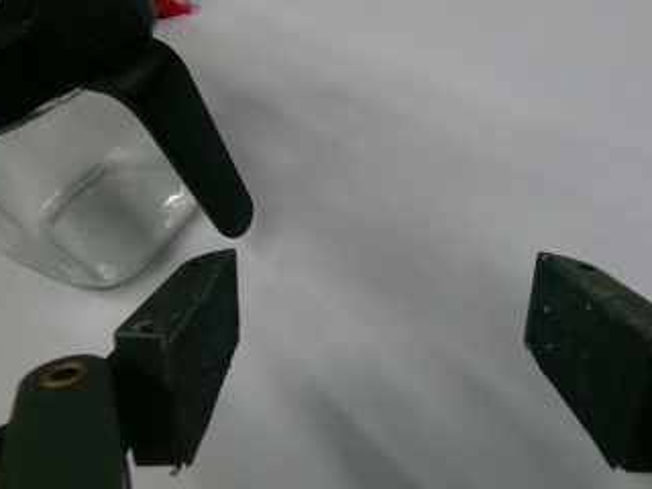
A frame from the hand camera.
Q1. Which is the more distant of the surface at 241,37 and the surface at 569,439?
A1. The surface at 241,37, by depth.

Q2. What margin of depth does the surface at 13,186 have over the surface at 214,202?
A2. Around 7.6 cm deeper.

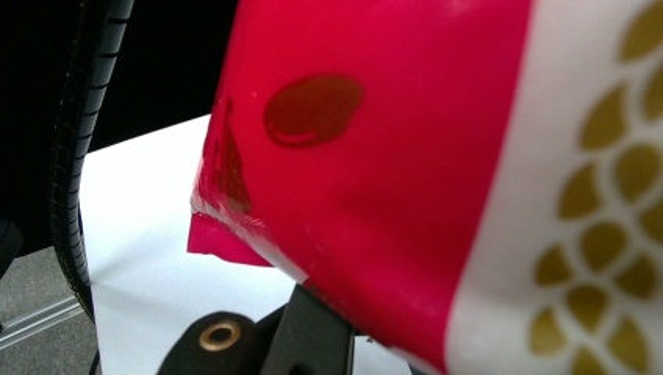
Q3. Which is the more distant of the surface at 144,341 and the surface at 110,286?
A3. The surface at 110,286, by depth.

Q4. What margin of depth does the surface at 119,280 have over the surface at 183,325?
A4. Around 2.9 cm deeper.

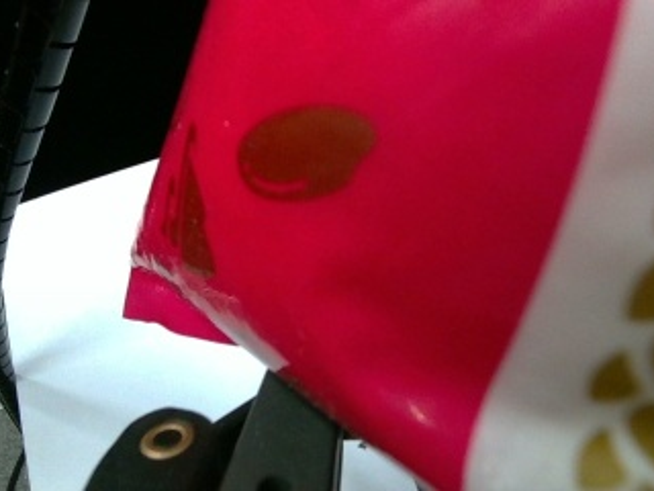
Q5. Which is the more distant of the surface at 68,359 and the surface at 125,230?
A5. The surface at 125,230, by depth.

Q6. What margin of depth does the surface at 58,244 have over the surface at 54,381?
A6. Around 9.5 cm deeper.

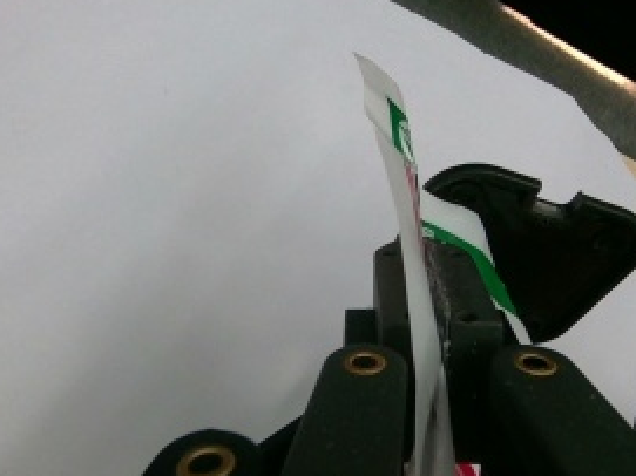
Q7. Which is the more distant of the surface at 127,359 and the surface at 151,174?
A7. The surface at 151,174, by depth.

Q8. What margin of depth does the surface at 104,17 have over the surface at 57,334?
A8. Around 9.2 cm deeper.

